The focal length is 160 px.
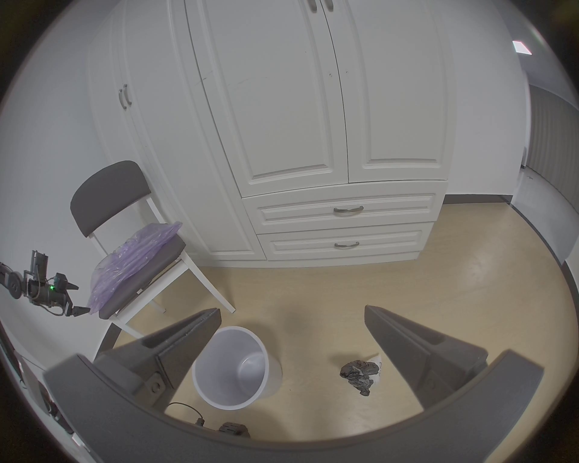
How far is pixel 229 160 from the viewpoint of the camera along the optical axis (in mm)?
496

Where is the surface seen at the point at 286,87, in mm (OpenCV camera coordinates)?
(-7, -402, 338)

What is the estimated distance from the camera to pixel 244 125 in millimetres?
418

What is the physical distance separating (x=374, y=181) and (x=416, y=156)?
0.169 m

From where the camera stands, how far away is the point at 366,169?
457mm

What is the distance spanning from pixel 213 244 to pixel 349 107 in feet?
2.766

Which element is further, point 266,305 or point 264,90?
point 266,305

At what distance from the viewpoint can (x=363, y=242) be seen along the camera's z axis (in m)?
0.650

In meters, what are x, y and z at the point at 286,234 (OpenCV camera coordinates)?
(-0.010, 0.008, 0.678)

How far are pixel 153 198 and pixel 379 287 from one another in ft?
3.940

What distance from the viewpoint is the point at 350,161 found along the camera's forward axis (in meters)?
0.450

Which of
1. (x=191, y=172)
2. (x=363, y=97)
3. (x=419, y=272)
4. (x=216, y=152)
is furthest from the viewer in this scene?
(x=419, y=272)

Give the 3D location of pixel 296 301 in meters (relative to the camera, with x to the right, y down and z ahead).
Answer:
(0.033, 0.317, 0.680)

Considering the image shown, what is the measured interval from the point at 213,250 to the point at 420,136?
105.3 centimetres

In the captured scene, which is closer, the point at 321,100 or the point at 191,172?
the point at 321,100

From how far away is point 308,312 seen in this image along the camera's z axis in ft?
2.059

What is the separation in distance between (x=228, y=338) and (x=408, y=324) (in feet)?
1.686

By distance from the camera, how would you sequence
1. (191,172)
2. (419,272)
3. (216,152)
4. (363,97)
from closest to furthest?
(363,97) → (216,152) → (191,172) → (419,272)

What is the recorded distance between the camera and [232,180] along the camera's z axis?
54.5cm

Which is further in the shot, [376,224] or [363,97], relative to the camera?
[376,224]

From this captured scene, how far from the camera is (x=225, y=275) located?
89.2 cm

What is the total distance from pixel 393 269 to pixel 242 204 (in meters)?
0.773

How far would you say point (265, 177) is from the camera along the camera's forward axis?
52.7cm
